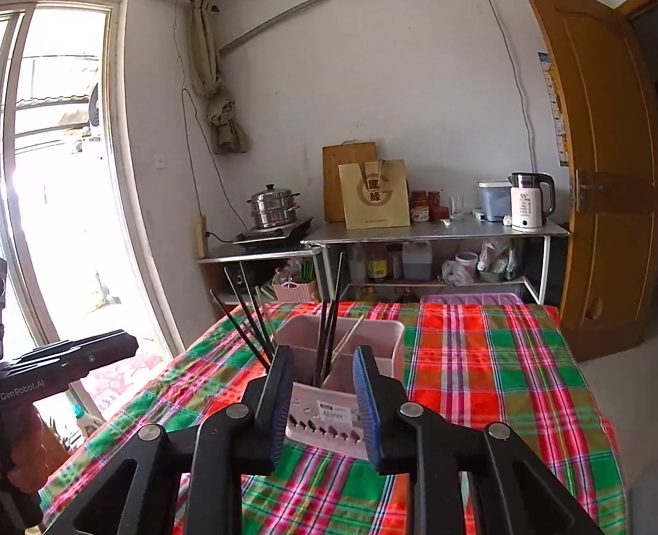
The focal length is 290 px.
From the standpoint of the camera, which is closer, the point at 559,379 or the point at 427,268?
the point at 559,379

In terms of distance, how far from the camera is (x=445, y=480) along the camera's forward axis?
0.050 metres

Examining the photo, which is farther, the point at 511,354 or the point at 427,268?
the point at 427,268

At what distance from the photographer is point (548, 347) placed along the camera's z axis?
1.283 ft

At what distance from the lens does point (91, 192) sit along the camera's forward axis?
183.3 cm

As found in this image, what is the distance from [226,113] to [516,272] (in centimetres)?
191.7

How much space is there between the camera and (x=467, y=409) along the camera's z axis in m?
0.325

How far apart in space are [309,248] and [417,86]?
1070 millimetres

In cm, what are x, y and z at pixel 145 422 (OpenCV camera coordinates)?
(-30.6, 25.5, 36.6)

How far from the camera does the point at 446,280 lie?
1.457 meters

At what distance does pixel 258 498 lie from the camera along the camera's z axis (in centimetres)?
24.6

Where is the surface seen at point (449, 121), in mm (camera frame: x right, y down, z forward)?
(647, -786, 1334)

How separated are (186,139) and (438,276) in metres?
1.589

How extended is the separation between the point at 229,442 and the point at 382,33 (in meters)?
1.850

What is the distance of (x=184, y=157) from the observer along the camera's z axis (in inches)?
54.64

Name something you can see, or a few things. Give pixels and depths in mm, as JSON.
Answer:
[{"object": "steel counter", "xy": [437, 234], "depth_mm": 1158}, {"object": "paper bag", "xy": [376, 195], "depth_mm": 1334}, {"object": "white kettle", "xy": [530, 200], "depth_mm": 942}]

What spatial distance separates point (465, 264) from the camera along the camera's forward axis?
4.592 feet

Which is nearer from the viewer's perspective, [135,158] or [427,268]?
[135,158]
